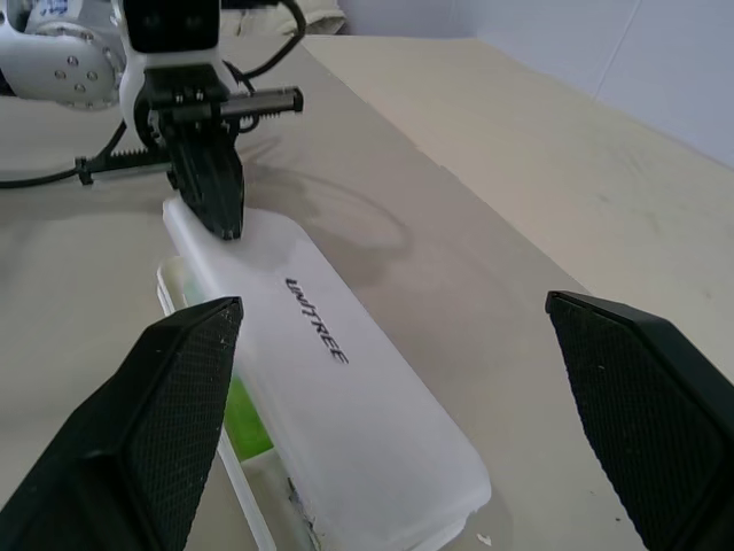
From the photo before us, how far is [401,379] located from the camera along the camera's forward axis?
186 mm

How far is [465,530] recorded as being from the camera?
0.607ft

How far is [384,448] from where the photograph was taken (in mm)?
159

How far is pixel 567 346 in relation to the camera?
9.6cm

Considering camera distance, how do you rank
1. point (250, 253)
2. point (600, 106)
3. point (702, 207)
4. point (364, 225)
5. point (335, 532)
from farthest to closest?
point (600, 106), point (702, 207), point (364, 225), point (250, 253), point (335, 532)

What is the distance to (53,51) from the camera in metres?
0.26

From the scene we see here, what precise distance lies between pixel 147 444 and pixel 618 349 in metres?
0.07

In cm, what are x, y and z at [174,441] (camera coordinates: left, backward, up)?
(2.8, -6.8, -2.5)

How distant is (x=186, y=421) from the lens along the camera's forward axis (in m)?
0.07

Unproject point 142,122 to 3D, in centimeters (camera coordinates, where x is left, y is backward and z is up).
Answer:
(11.7, -23.8, 8.2)

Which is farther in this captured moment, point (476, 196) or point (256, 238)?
point (476, 196)

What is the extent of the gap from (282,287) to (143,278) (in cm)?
9.9

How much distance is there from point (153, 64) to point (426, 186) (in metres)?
0.23

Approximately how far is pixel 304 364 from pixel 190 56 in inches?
6.87

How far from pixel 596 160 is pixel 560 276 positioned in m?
0.24

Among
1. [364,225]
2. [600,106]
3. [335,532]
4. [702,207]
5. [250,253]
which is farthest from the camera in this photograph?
[600,106]

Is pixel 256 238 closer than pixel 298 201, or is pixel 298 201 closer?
pixel 256 238

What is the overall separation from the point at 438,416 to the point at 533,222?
0.24 m

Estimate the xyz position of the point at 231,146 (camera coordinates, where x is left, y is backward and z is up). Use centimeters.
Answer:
(6.9, -23.8, 6.8)

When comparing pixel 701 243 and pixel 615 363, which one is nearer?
pixel 615 363

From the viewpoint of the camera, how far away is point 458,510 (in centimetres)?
15.0

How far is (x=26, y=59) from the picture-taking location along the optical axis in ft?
0.85

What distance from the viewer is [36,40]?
0.836 ft
